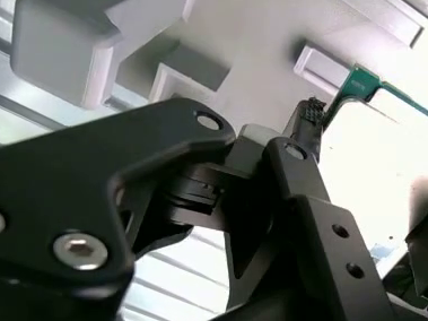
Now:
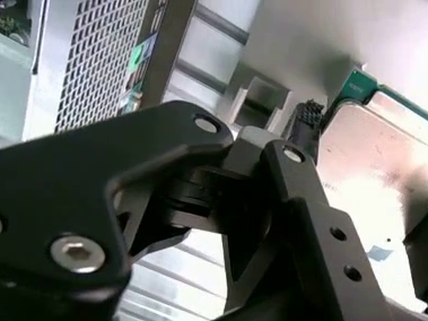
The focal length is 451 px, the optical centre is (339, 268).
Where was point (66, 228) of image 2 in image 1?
on the gripper
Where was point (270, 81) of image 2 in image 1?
out of view
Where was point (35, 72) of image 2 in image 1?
out of view
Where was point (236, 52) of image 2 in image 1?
out of view
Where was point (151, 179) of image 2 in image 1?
on the gripper
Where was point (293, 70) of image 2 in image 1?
out of view
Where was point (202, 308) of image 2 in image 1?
hidden
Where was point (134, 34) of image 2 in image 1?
out of view
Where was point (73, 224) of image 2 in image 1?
on the gripper
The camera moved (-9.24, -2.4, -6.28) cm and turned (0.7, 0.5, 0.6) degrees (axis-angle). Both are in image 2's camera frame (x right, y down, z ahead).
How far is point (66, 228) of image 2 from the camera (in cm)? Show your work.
Same point in image 1: it moves with the camera, so can't triangulate
Depth ≈ 6.5 cm
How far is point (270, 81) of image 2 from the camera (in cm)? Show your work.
Same point in image 1: out of view, so can't triangulate
Depth ≈ 31.5 cm
